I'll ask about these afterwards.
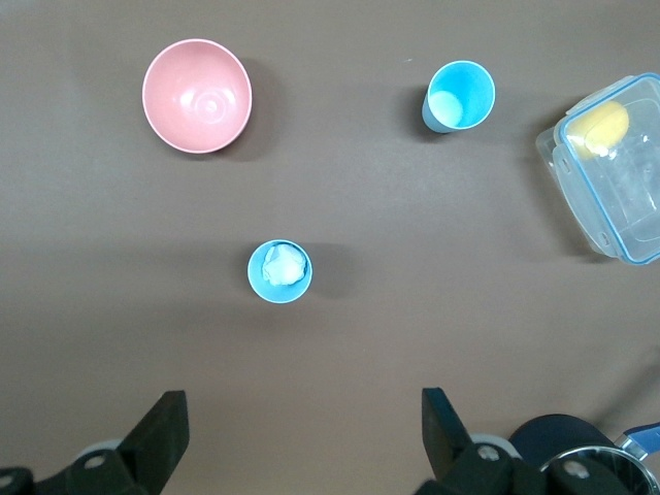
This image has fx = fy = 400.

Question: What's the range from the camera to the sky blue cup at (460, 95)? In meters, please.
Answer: ~0.507 metres.

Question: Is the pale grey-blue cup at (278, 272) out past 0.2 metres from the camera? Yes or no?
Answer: Yes.

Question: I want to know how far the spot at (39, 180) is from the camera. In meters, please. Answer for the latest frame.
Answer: ~0.545 metres.

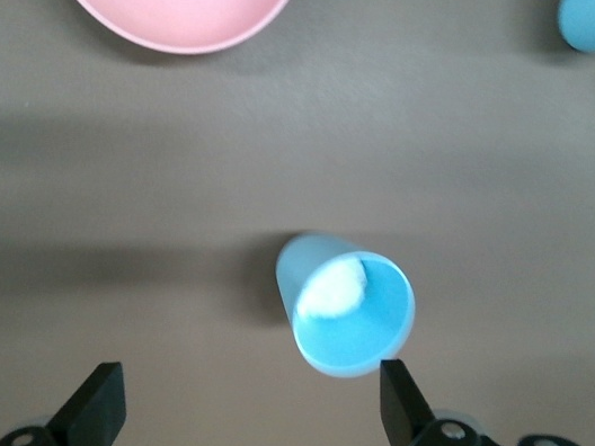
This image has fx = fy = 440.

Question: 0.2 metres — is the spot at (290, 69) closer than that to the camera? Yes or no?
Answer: No.

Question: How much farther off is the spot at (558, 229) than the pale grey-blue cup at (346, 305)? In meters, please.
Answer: ~0.060 metres.

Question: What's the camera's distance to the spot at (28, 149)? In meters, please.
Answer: ~0.259 metres.

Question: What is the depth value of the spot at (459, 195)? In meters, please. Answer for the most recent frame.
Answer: ~0.345 metres.

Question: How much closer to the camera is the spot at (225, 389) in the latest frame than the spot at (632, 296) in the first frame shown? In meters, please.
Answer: 0.212 metres.

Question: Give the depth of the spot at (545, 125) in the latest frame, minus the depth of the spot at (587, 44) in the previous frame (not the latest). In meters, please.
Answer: -0.164 metres.

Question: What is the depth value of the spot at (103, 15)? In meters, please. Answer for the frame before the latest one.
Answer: ~0.521 metres.

